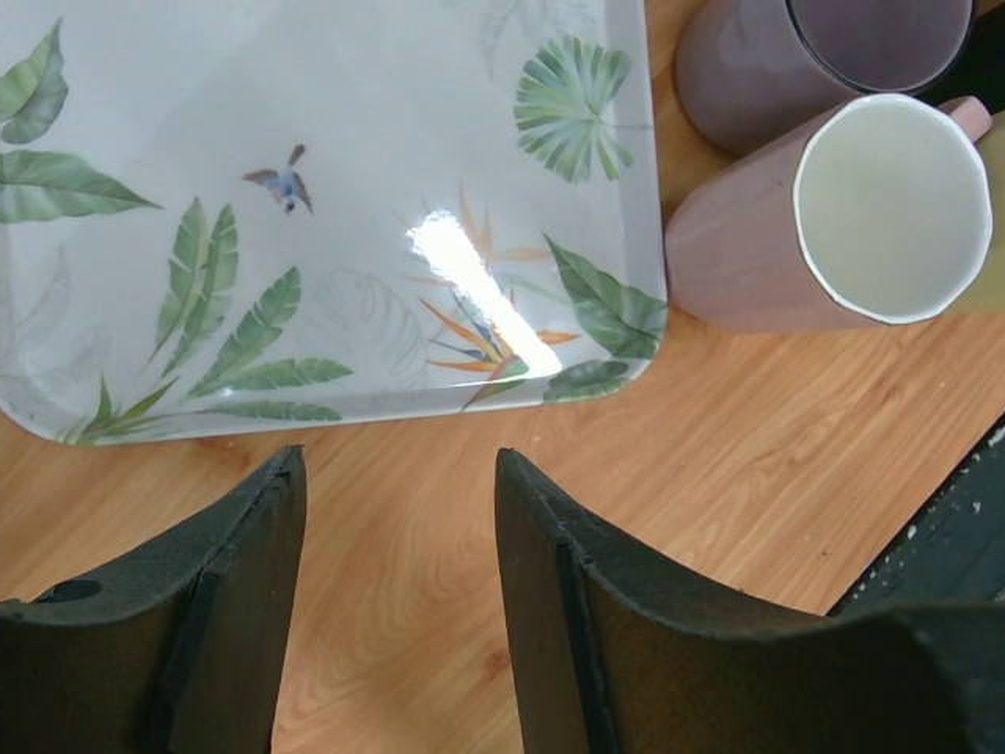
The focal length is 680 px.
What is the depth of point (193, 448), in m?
0.31
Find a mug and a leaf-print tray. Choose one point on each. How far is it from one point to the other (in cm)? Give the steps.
Mug: at (829, 239), depth ≈ 27.8 cm
Leaf-print tray: at (311, 204), depth ≈ 30.9 cm
Offset across the image ≈ 21.9 cm
Depth offset = 30.9 - 27.8 = 3.1 cm
Total distance = sqrt(offset across the image^2 + depth offset^2) = sqrt(21.9^2 + 3.1^2) = 22.1 cm
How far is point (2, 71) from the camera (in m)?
0.29
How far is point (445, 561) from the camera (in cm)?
32.5
